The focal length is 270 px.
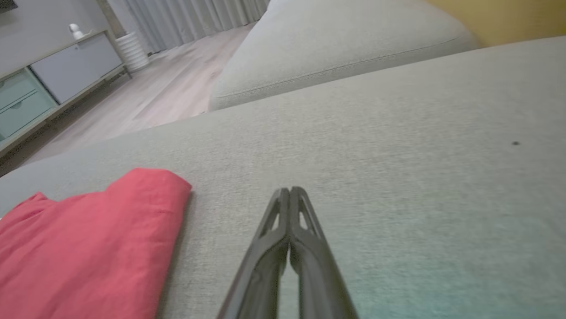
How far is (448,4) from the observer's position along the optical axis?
62.0 centimetres

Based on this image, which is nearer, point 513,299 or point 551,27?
point 513,299

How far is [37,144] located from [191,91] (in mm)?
1266

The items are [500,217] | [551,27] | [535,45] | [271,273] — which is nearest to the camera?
[271,273]

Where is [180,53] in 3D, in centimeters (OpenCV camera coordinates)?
(-116.8, -120.5, 312.4)

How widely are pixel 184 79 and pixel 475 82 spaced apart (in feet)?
7.25

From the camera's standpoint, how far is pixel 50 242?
0.586 ft

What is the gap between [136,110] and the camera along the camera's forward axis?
1874mm

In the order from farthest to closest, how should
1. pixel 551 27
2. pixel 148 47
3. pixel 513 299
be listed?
pixel 148 47 → pixel 551 27 → pixel 513 299

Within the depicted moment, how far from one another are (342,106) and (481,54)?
0.19 metres

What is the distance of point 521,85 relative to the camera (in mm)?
224

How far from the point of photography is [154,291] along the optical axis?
146 millimetres

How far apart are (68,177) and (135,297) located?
11.42 inches

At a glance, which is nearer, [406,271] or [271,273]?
[271,273]

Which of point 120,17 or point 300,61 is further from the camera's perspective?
point 120,17

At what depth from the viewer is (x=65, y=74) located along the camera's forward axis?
6.931 ft

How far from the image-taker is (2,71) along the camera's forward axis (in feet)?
6.33

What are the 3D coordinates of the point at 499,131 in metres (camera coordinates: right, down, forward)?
(0.153, -0.020, 0.185)

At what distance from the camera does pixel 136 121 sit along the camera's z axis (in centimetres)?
168.2

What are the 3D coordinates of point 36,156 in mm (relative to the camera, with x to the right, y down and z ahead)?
(-1629, -23, 1738)

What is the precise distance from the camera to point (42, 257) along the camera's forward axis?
0.555ft

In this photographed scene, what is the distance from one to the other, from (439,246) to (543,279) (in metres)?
0.04

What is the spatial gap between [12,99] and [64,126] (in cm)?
41.4
